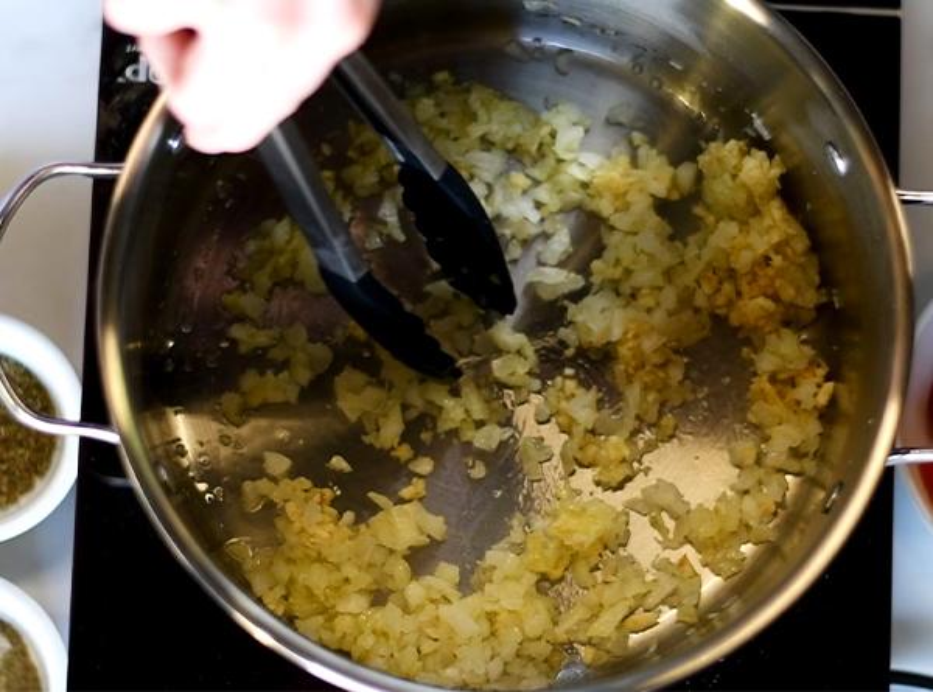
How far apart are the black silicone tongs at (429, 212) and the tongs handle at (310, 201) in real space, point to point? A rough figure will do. Close to 6cm.
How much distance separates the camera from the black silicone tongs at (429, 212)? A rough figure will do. Around 67cm.
